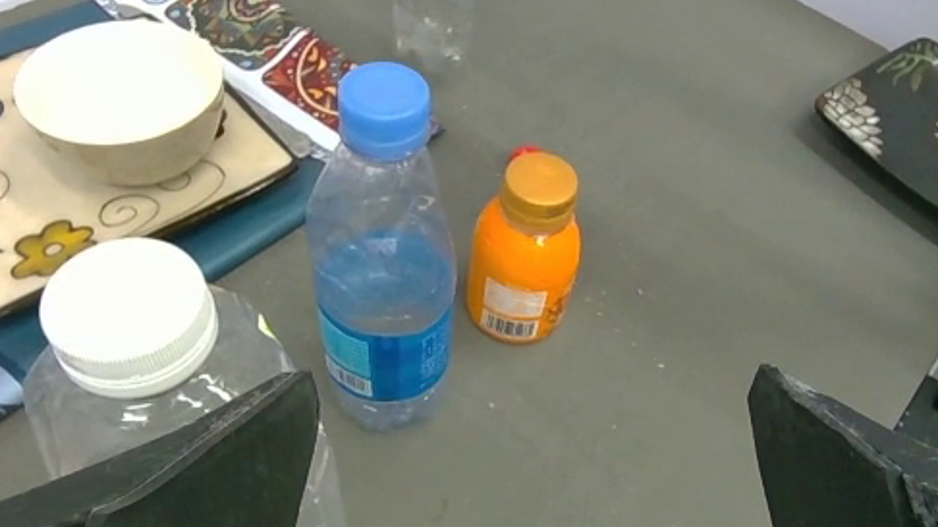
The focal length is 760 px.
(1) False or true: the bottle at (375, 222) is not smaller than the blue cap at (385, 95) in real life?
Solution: True
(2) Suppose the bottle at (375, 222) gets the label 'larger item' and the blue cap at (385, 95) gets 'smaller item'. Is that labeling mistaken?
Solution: No
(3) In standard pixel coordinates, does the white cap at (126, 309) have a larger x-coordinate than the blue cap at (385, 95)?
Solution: No
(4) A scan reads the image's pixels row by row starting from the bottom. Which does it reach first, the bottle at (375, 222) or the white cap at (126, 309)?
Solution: The white cap
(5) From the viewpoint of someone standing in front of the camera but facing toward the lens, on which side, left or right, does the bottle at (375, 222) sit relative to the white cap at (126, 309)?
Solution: Left
